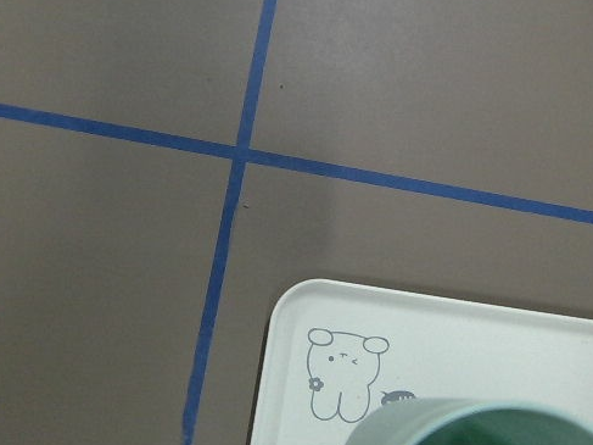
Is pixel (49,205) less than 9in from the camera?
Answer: nope
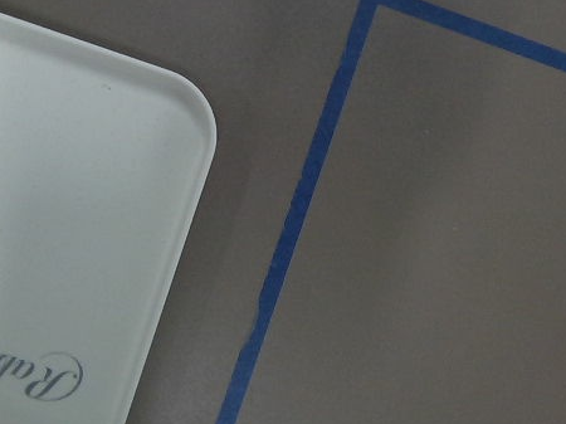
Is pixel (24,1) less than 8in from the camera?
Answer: nope
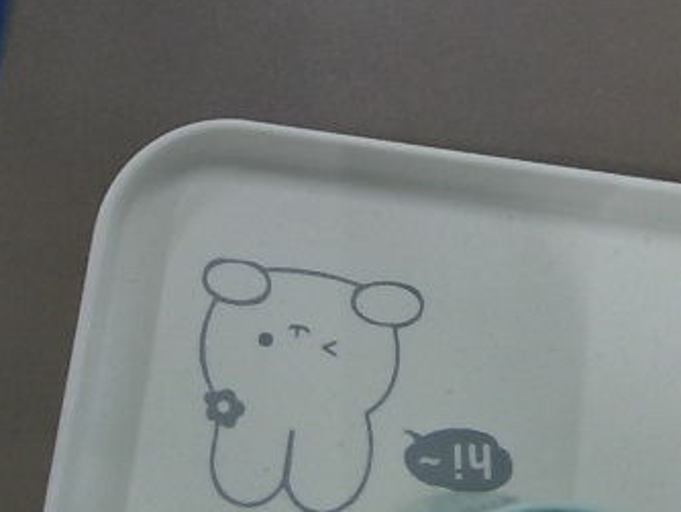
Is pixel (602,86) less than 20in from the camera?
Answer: yep
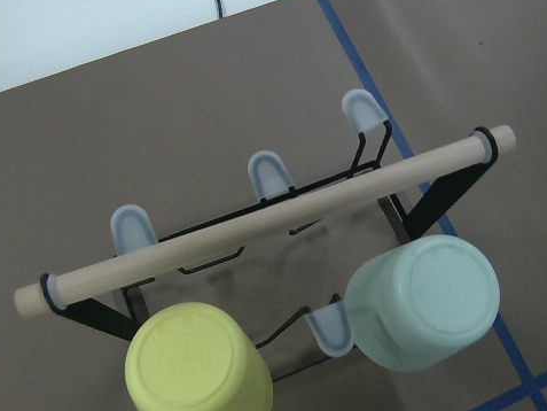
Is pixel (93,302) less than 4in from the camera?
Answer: nope
